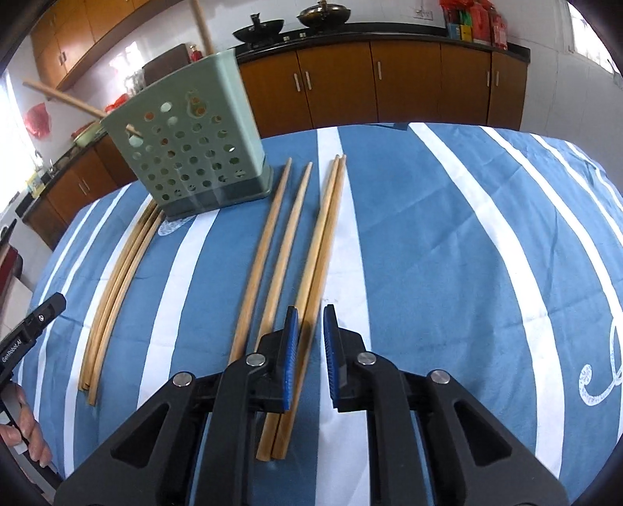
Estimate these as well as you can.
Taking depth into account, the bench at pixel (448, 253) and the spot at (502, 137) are 28 centimeters apart.
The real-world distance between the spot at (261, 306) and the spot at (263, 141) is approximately 26 centimeters.
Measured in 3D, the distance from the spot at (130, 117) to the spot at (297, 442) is 26 centimeters.
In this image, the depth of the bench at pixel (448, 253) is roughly 15 centimeters.
